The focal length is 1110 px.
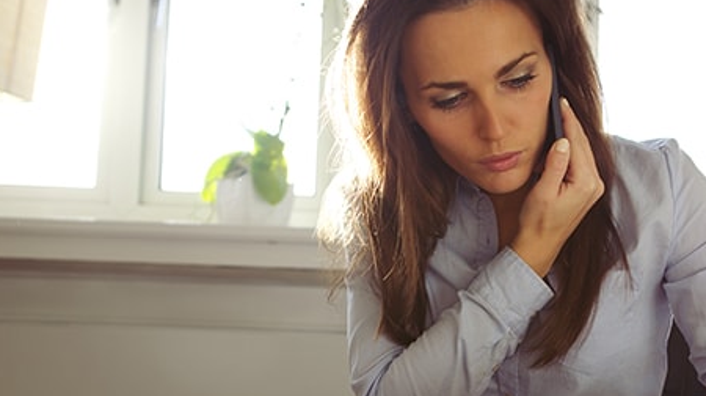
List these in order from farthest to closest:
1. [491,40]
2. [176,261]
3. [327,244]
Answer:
[176,261] → [327,244] → [491,40]

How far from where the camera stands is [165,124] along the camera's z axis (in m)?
2.49

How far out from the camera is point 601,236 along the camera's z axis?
134cm

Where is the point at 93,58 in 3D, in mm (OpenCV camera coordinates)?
(-574, -307, 2497)

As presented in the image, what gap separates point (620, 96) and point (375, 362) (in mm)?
1370

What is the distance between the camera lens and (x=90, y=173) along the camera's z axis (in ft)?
8.23

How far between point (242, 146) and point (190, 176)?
0.13 m

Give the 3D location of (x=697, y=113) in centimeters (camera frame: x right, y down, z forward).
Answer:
(77, -19, 246)

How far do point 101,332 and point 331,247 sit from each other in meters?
0.92

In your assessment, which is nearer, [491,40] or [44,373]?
[491,40]

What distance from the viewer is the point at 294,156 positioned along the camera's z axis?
2466 millimetres

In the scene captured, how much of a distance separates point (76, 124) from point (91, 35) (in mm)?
201

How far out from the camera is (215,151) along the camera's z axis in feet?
8.15

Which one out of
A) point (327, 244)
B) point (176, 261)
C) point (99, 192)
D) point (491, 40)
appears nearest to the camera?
point (491, 40)

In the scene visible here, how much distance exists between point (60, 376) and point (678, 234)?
4.61ft

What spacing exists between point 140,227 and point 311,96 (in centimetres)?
60

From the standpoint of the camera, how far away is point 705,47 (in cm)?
246

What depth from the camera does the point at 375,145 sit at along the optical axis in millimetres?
1427

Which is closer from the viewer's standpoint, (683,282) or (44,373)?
(683,282)

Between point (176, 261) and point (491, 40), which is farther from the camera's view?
point (176, 261)

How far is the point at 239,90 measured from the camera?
2.47 metres

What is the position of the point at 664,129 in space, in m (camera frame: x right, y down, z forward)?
(0.70, -0.15, 2.45)

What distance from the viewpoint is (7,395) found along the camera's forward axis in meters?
2.31
